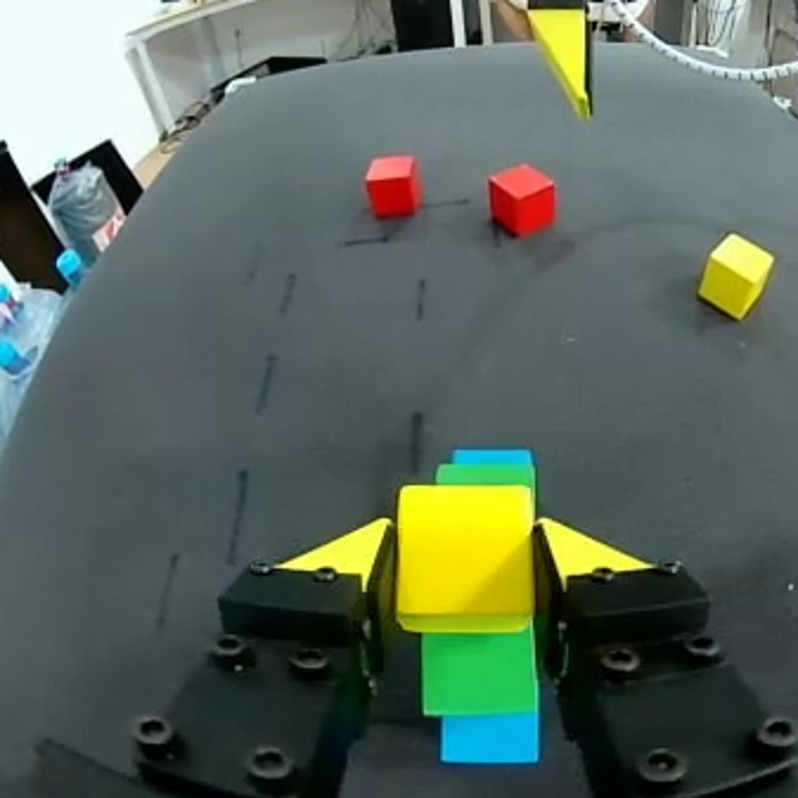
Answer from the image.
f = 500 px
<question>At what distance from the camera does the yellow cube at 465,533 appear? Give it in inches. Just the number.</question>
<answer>4.1</answer>
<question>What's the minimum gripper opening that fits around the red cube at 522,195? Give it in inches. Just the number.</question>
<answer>1.6</answer>
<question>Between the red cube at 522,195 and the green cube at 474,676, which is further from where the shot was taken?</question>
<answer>red cube</answer>
